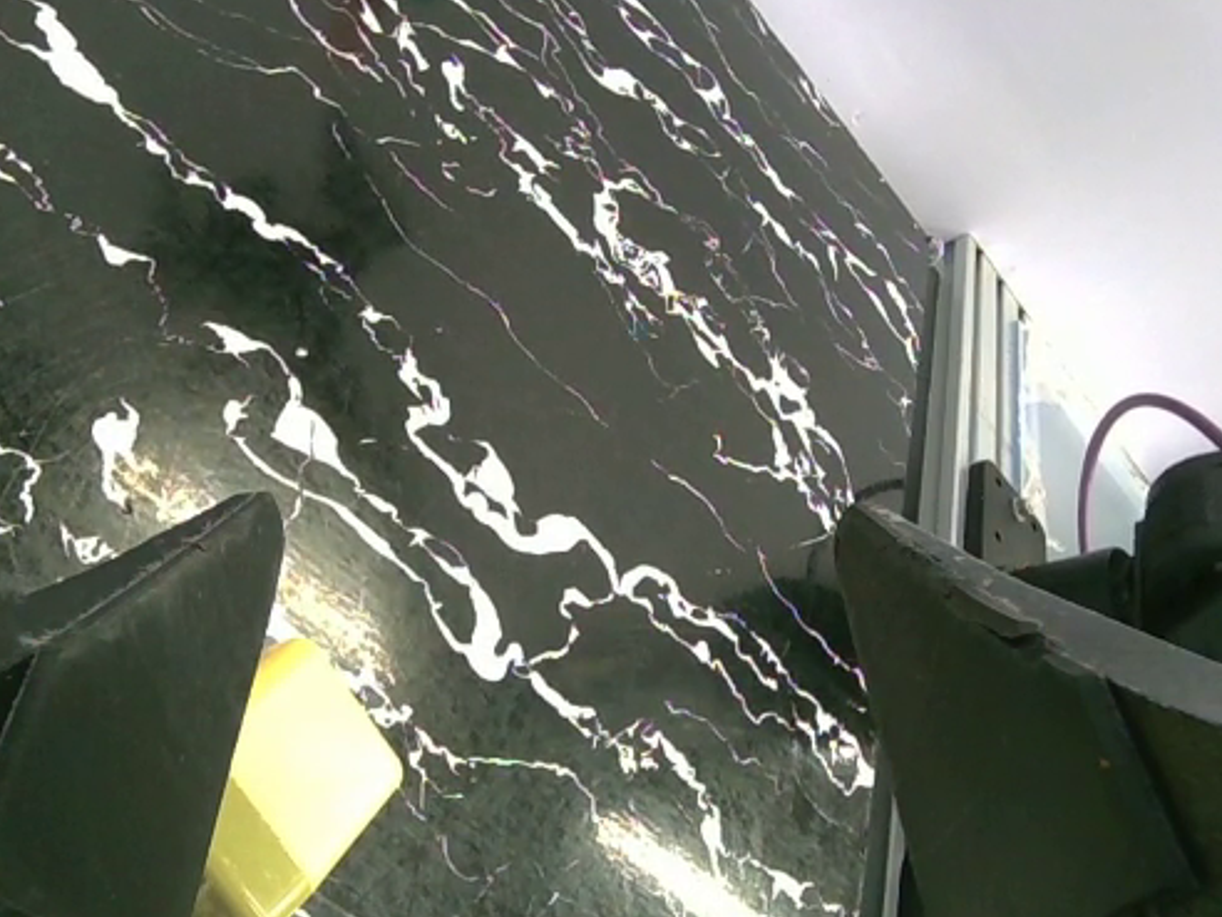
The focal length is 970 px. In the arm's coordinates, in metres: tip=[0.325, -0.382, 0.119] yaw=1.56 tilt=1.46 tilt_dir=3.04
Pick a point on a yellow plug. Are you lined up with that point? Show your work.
Yellow plug: pixel (316, 771)
Where the gripper would land, going straight down: (301, 654)
Error right in the image ~ 0.007 m
Error up in the image ~ -0.022 m
Image right, in the arm's axes = (cos(yaw), sin(yaw)) = (cos(1.56), sin(1.56)) = (0.011, 1.000)
Image up, in the arm's axes = (-sin(yaw), cos(yaw)) = (-1.000, 0.011)
Move = error right * image right + error up * image up = 0.007 * (0.011, 1.000) + (-0.022) * (-1.000, 0.011) = (0.022, 0.007) m
New position = tip + move = (0.325, -0.382) + (0.022, 0.007) = (0.347, -0.375) m
Length of the move = sqrt(0.022**2 + 0.007**2) = 0.023 m
Lined up (within 0.02 m)? 0.023 >= 0.02, so no
